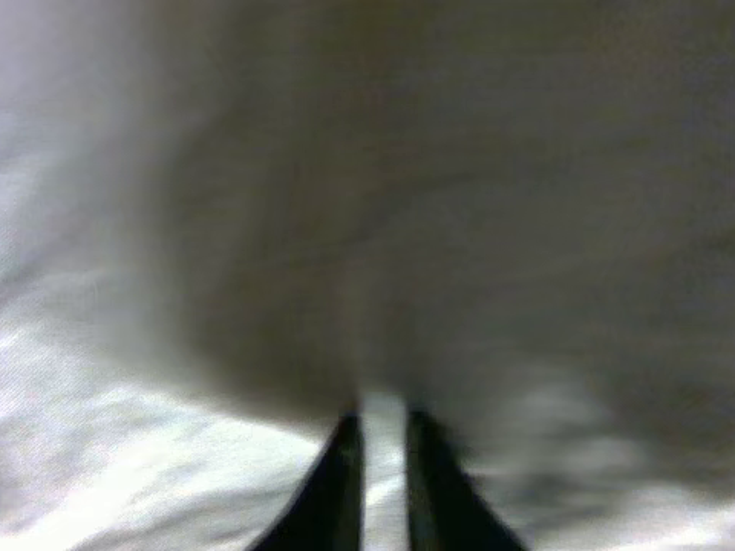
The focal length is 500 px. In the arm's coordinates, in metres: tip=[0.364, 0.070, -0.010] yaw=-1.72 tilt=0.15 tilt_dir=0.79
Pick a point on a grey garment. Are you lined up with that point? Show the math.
Grey garment: at (498, 208)
Where the gripper would land: (384, 442)
Offset right in the picture ≈ 0.019 m
Offset up in the picture ≈ 0.047 m
Picture right, in the arm's axes = (cos(yaw), sin(yaw)) = (cos(-1.72), sin(-1.72)) = (-0.149, -0.989)
Picture up, in the arm's axes = (-sin(yaw), cos(yaw)) = (0.989, -0.149)
Move = offset right × picture right + offset up × picture up = 0.019 × (-0.149, -0.989) + 0.047 × (0.989, -0.149) = (0.044, -0.026) m
Target = tip + move = (0.364, 0.070) + (0.044, -0.026) = (0.408, 0.044) m
Length of the move = √(0.044² + (-0.026)²) = 0.051 m
Lined up (within 0.02 m)? 0.051 ≥ 0.02, so no
